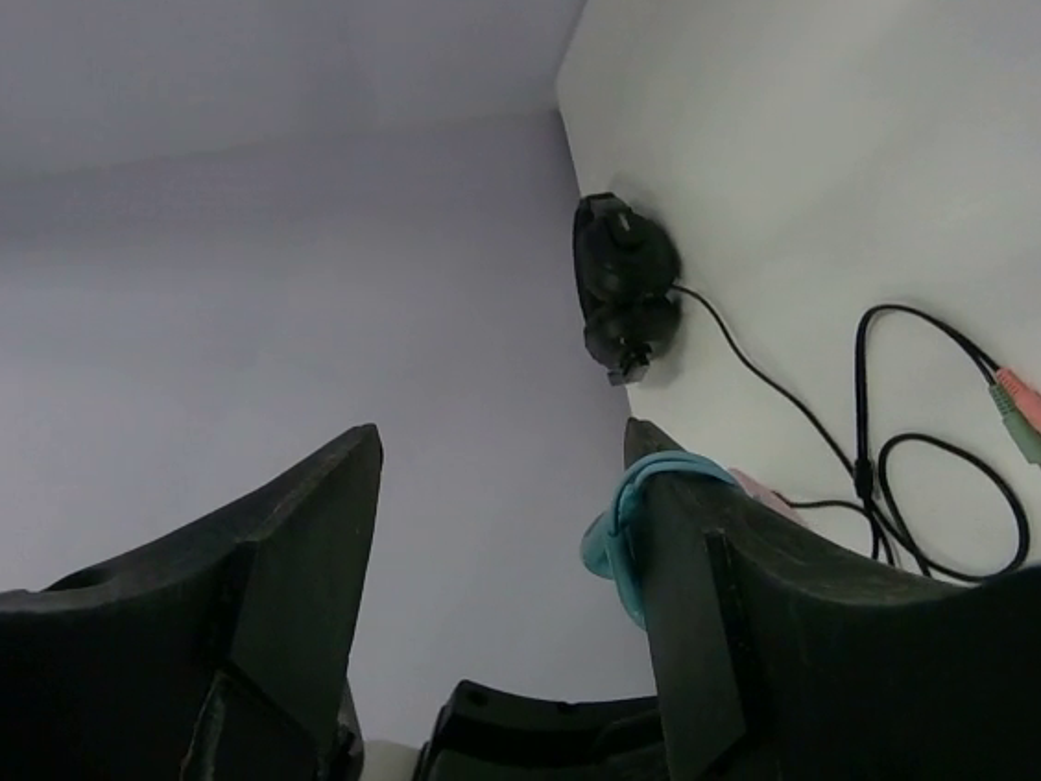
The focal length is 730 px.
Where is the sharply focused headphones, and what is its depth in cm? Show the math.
Pixel: (624, 255)
Edges: (626, 205), (626, 383)
Apparent size = 383 - 205 = 178 px
Physical size ≈ 14.7 cm
Distance from the camera = focal length · physical size / apparent size = 730 · 14.7 / 178 = 60.3 cm
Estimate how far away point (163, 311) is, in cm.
76.3
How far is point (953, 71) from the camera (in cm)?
29.0
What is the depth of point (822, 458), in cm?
42.9
